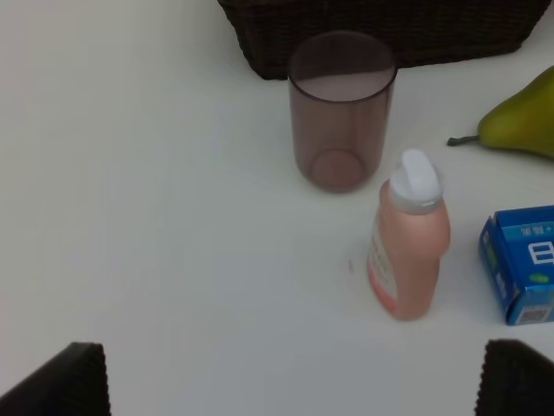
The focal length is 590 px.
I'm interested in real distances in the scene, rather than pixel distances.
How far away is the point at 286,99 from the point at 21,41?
21.2 cm

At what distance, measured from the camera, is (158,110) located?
1.325 ft

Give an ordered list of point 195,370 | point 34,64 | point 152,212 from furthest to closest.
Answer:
point 34,64
point 152,212
point 195,370

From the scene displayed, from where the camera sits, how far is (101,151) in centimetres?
38.4

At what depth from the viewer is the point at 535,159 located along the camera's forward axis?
370 mm

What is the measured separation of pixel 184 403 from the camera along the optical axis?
0.289m

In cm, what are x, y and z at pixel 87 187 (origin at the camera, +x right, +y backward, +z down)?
(-11.8, -36.7, -1.3)

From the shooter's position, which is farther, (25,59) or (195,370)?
(25,59)

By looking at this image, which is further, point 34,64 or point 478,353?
point 34,64

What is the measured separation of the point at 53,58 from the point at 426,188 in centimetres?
31.6

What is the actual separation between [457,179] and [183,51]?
219 mm

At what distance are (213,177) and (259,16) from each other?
0.103m

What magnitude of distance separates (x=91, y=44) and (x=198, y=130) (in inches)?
4.93

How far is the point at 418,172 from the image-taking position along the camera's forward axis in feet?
0.819

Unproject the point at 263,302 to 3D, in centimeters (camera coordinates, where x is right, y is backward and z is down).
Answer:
(-0.7, -31.9, 5.1)

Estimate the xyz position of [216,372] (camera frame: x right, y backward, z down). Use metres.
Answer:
(-0.030, -0.297, 0.083)

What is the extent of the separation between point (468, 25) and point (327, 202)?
0.510 feet

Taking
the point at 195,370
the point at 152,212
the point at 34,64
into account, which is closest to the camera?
the point at 195,370

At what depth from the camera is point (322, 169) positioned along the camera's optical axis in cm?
33.8

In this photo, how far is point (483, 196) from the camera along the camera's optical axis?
35.5cm

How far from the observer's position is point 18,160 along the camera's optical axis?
15.06 inches

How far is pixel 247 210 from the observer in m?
0.353
